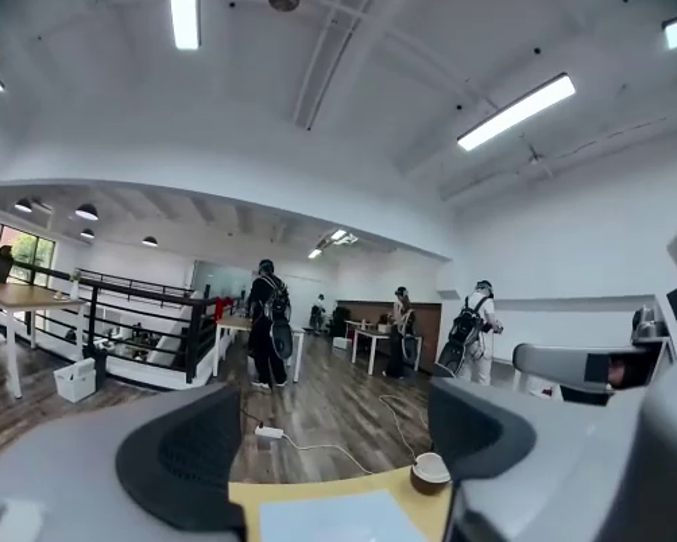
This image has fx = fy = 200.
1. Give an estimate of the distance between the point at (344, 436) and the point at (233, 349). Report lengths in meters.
Around 3.022 m.
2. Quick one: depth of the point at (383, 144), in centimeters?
The camera is 272.7 cm from the point at (383, 144).
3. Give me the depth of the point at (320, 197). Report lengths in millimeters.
Approximately 2516 mm.
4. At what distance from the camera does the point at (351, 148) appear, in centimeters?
The depth is 274.7 cm.
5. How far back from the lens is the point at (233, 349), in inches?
142.2 in or so.
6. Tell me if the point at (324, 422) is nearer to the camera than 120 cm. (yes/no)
no
